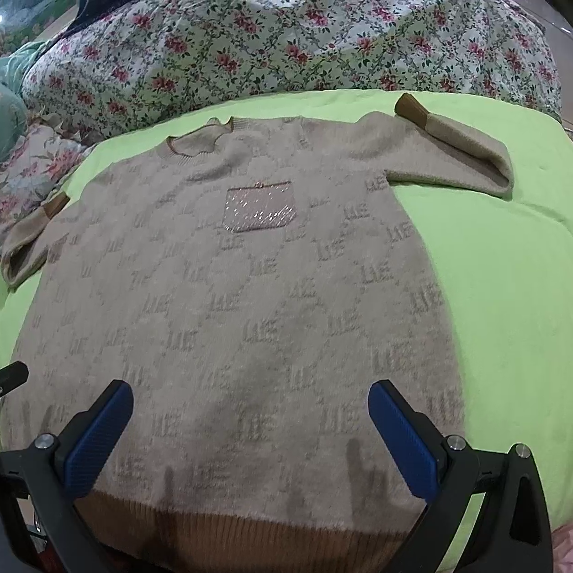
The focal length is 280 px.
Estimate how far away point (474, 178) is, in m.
0.233
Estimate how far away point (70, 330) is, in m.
0.269
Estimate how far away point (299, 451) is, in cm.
15.1
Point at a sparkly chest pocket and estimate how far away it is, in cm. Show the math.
Position in the image: (258, 211)
Edges: (224, 212), (295, 202)
Size in the image = √((295 − 224)² + (212 − 202)²) = 72 px
Real size ≈ 8.1 cm
Distance = focal length × real size / size in the image = 280 × 8.1 / 72 = 31.5 cm
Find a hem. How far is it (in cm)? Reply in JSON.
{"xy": [253, 530], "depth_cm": 13.2}
